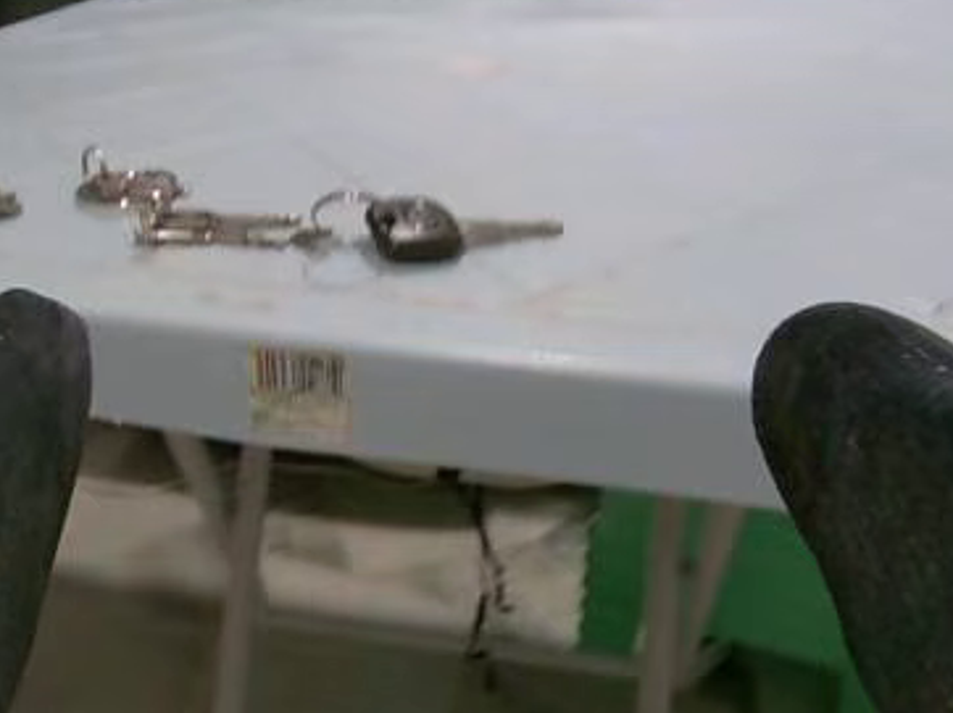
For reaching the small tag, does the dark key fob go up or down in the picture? down
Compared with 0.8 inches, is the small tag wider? yes
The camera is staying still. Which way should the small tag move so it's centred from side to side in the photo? right
